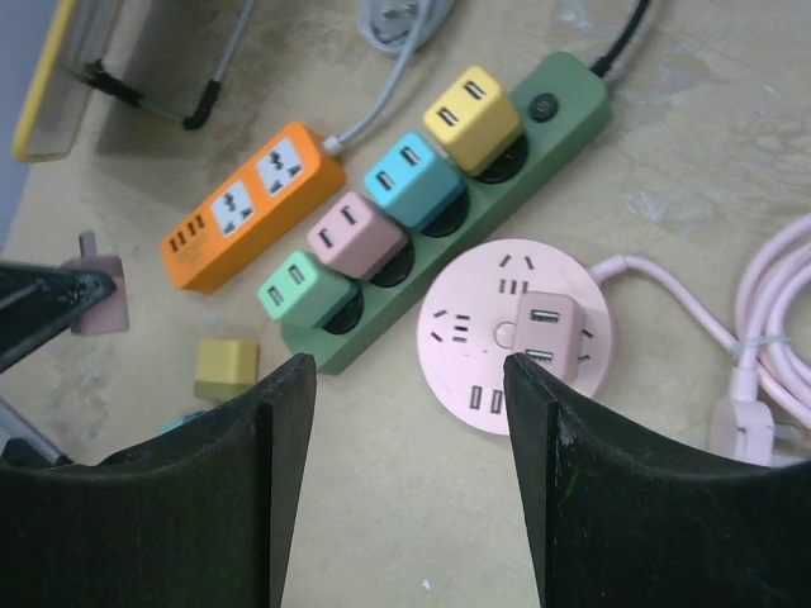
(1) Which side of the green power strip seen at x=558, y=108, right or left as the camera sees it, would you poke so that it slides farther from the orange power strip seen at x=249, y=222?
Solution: left
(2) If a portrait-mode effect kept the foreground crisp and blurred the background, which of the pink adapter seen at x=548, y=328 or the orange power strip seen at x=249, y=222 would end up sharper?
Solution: the pink adapter
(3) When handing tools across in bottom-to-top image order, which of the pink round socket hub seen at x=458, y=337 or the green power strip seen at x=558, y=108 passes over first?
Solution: the pink round socket hub
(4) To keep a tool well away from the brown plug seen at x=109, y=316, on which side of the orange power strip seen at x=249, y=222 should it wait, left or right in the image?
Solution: right
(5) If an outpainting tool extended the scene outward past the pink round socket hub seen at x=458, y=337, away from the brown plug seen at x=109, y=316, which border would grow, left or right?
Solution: right
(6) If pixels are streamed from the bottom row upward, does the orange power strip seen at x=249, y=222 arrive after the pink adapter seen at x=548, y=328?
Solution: yes
